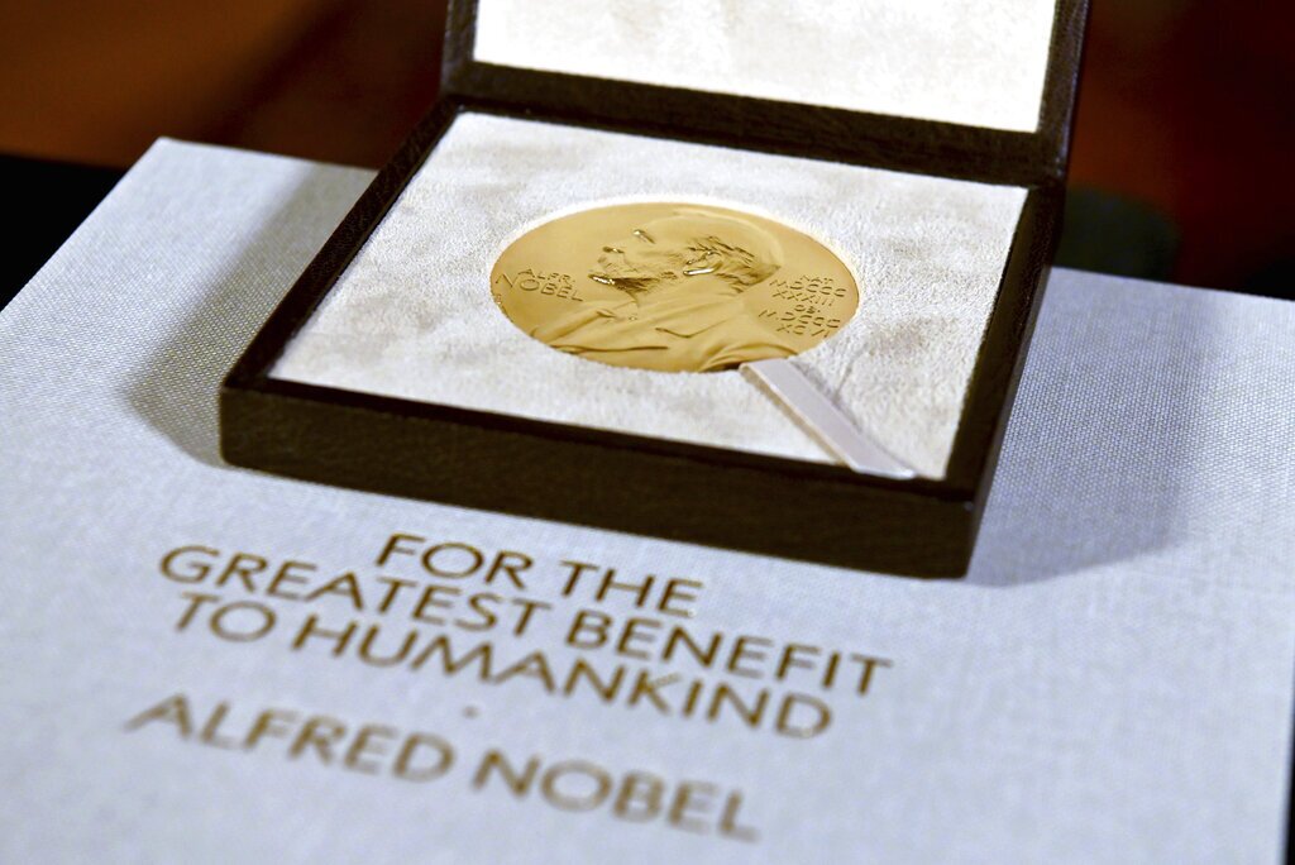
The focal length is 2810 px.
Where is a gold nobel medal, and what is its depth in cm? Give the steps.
Pixel: (672, 287)
Opposite edges: (491, 280), (856, 295)
Size in pixels = sqrt((856 - 491)^2 + (295 - 280)^2) = 365 px
Physical size: about 6.6 cm
Distance = focal length * physical size / size in pixels = 2810 * 6.6 / 365 = 50.8 cm
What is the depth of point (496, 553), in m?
0.463
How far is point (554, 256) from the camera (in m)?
0.516
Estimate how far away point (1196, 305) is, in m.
0.549
